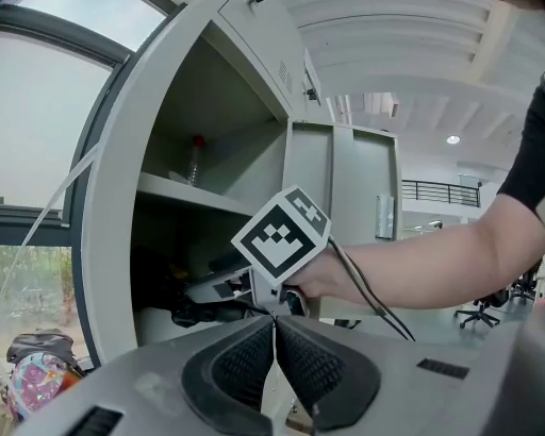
<question>Estimate the distance between the camera and point (285, 175). (Unit: cm)</question>
<answer>32.0</answer>
<question>Any idea how far point (150, 225) is from point (205, 110) in cm?</question>
<answer>35.7</answer>
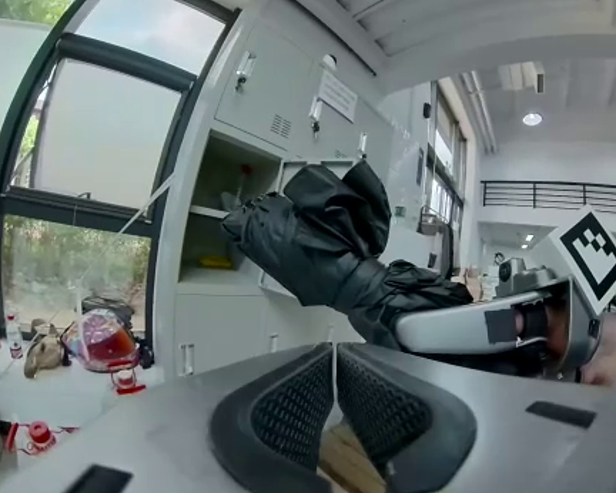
<question>Estimate the distance between the camera and point (501, 205). (Unit: cm)</question>
<answer>463.0</answer>
<question>Any idea how far point (408, 237) is from point (160, 197) in cm?</question>
<answer>133.4</answer>
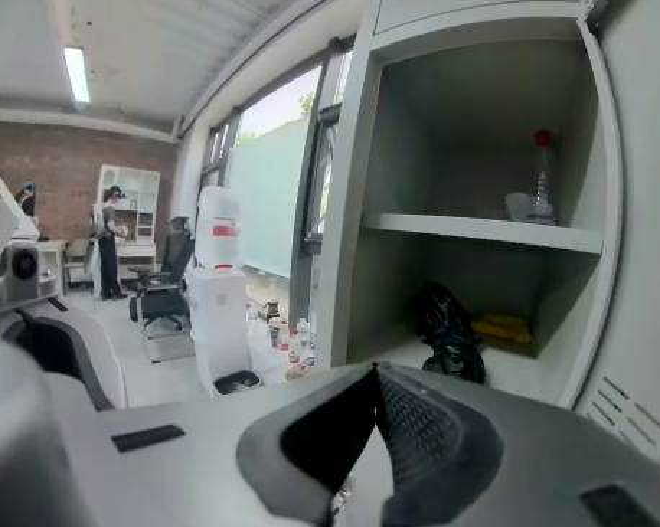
<question>Estimate the distance between the camera and point (228, 272). (Unit: cm)</question>
<answer>124.8</answer>
<question>Any idea how far point (228, 272) is from point (261, 173) in cm?</question>
<answer>104.6</answer>
